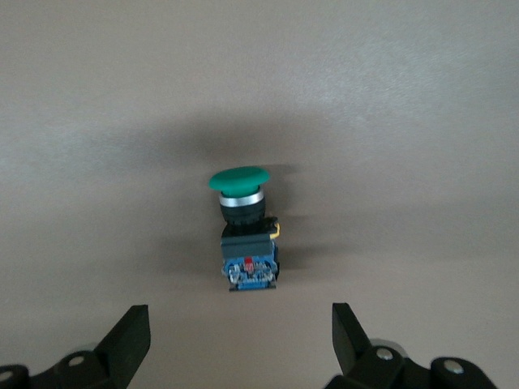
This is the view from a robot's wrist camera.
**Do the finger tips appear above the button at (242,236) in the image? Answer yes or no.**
No.

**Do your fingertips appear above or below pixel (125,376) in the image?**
Above.

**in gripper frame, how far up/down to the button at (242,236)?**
Up 1.1 in.

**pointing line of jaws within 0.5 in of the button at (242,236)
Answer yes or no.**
No.

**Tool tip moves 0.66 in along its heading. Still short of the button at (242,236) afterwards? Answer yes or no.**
Yes.

